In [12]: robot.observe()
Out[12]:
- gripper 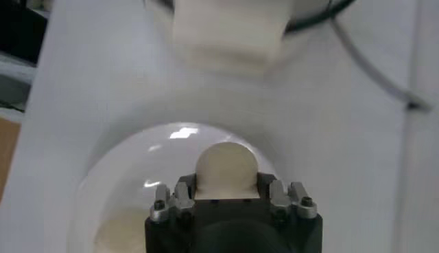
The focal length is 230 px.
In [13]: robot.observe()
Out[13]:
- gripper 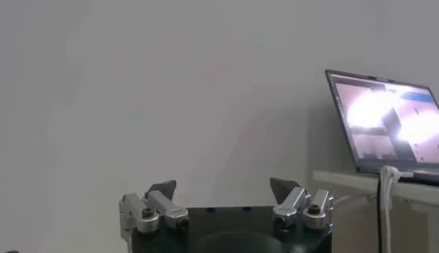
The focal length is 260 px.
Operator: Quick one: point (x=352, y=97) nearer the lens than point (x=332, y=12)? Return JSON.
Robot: {"result": true}
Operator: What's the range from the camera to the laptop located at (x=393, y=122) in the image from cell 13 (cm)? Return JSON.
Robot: {"result_cm": 59.1}
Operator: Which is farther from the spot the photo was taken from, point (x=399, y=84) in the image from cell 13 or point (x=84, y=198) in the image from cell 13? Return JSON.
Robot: {"result": "point (x=399, y=84) in the image from cell 13"}
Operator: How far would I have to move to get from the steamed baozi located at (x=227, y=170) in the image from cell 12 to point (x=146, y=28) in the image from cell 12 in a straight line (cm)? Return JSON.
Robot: {"result_cm": 28.9}
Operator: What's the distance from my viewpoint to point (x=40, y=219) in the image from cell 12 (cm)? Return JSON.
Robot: {"result_cm": 33.3}
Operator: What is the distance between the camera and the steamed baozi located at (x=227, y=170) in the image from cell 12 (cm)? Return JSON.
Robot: {"result_cm": 22.9}
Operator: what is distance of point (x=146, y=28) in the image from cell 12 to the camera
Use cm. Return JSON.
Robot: {"result_cm": 37.8}
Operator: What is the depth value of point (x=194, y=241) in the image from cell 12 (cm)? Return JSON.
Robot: {"result_cm": 12.6}
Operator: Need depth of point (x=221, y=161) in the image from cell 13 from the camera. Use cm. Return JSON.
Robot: {"result_cm": 59.6}
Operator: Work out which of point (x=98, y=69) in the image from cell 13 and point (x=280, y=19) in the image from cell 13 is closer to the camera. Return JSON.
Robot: {"result": "point (x=98, y=69) in the image from cell 13"}
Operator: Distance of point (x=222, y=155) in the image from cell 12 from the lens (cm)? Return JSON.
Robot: {"result_cm": 23.4}
